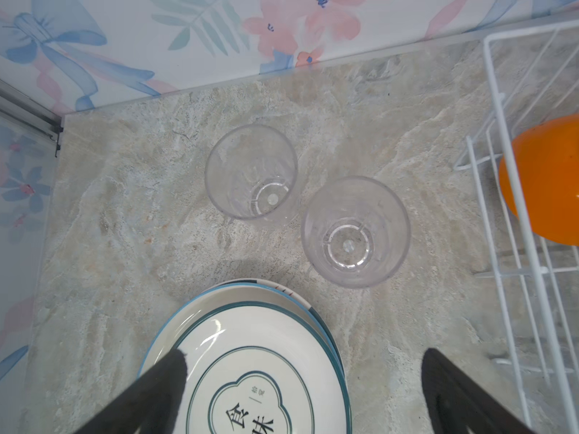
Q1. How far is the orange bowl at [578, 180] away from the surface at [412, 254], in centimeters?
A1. 13.8 centimeters.

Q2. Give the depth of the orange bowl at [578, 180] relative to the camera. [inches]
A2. 7.0 inches.

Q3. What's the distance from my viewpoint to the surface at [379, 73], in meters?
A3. 0.315 meters.

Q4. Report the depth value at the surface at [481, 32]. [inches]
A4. 12.3 inches.

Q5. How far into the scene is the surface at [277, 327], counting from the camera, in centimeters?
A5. 22.8 centimeters.

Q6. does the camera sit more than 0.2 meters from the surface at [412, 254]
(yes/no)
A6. Yes.

